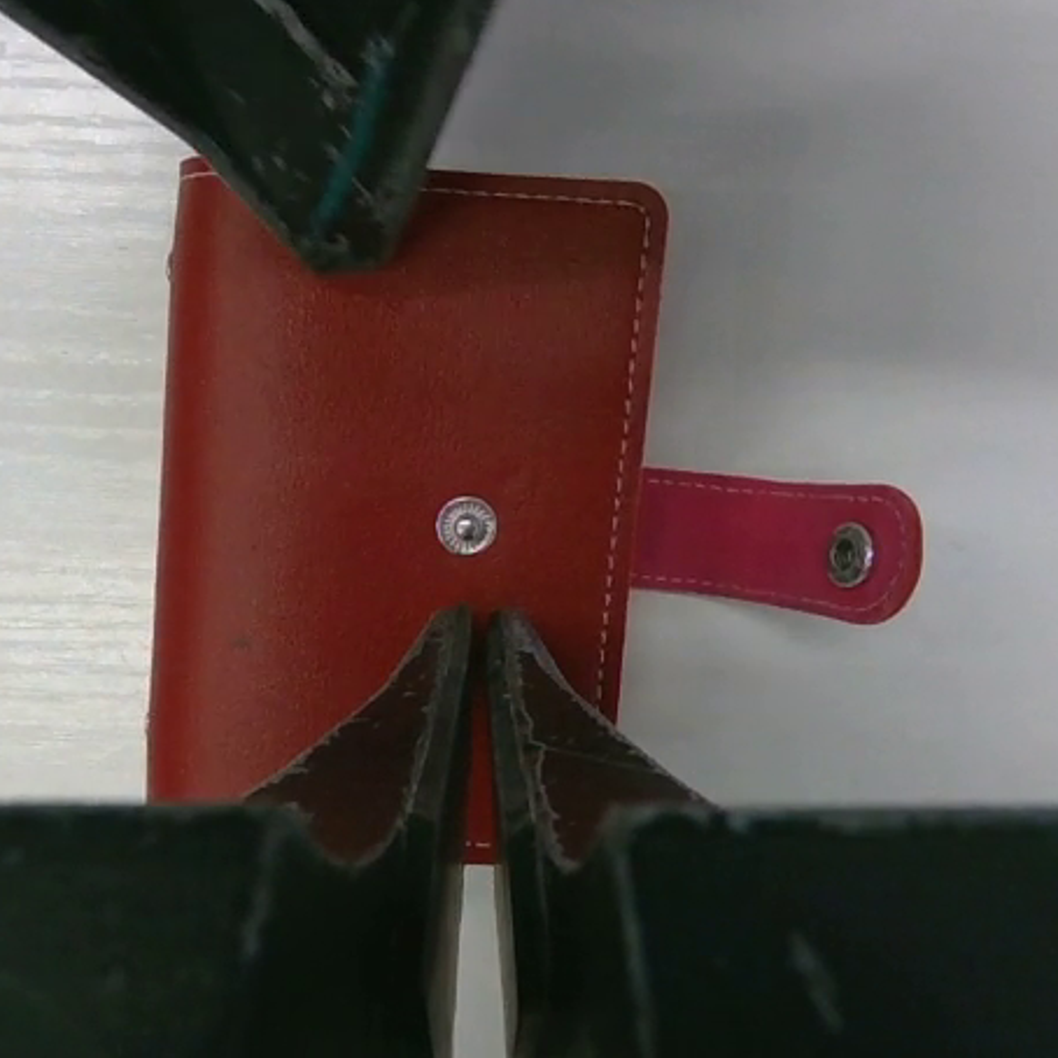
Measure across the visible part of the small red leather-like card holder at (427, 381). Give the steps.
True size ≈ 7.1 cm
Edge pixels: (164, 479), (634, 502)
Size in the image = √((634 − 164)² + (502 − 479)²) = 471 px
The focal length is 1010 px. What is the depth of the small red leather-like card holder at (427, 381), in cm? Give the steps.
Distance from the camera = focal length × true size ÷ size in the image = 1010 × 7.1 ÷ 471 = 15.2 cm
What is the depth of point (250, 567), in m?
0.15
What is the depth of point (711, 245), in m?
0.18
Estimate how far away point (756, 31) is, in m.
0.17
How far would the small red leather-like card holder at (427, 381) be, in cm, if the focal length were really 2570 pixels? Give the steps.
Distance from the camera = focal length × true size ÷ size in the image = 2570 × 7.1 ÷ 471 = 38.7 cm
